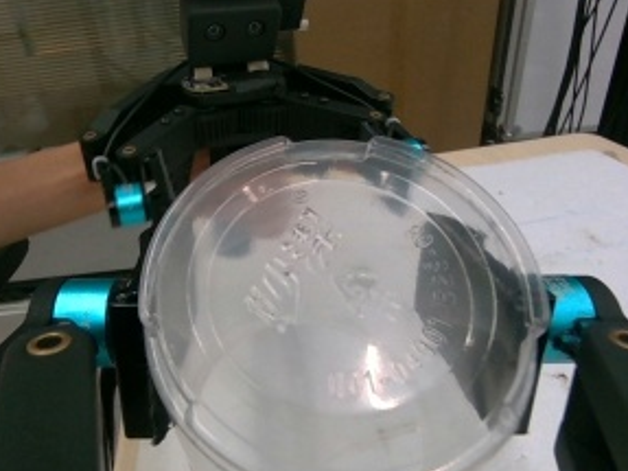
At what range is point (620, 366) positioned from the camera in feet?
0.22

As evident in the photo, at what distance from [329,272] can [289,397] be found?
21mm

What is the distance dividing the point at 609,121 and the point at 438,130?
0.73 metres

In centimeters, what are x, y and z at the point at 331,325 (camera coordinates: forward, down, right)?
(7.6, 1.4, 0.3)

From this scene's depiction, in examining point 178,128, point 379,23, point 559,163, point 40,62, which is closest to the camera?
point 178,128

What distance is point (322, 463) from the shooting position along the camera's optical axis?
0.07 m

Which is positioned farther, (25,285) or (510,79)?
(510,79)

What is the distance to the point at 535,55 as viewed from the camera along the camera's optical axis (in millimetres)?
2019

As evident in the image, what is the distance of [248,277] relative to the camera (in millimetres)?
78

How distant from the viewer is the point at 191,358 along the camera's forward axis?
0.07 m

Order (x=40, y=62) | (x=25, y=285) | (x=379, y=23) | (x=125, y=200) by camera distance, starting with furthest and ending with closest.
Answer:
(x=40, y=62), (x=379, y=23), (x=25, y=285), (x=125, y=200)

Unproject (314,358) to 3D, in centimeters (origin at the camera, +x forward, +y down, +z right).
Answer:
(7.4, 1.9, 0.0)

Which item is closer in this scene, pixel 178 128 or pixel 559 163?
pixel 178 128

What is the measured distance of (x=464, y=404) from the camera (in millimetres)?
76

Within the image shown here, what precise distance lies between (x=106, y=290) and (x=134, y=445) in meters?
0.23

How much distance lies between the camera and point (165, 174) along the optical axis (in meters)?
0.17

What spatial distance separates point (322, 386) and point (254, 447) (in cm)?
1.3

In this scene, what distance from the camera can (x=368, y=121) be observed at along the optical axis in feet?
0.70

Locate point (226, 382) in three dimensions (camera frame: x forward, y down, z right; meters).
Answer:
(0.072, 0.022, -0.013)

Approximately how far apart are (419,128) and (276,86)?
1.84 meters

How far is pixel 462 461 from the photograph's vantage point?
0.07 meters

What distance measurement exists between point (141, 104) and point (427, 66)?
5.936 ft

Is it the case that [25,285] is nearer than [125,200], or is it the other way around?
[125,200]
